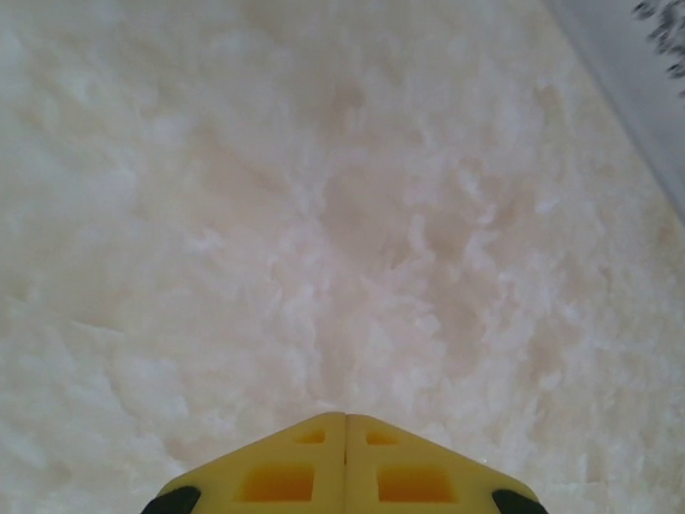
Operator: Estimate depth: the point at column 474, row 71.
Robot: Somewhere near 32.9 centimeters.
